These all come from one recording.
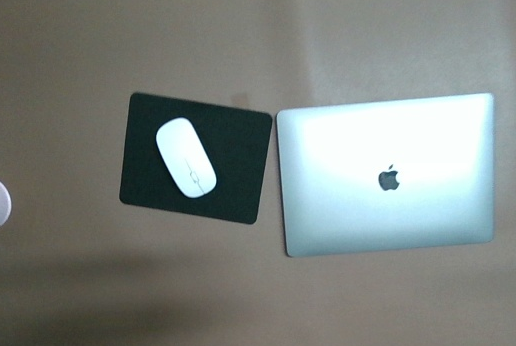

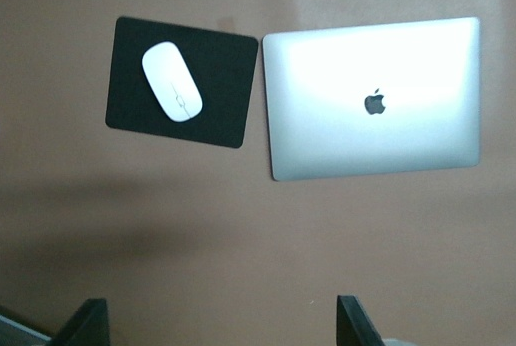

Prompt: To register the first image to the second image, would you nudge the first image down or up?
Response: up

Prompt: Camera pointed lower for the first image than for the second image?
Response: no

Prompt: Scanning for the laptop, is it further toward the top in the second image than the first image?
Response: yes

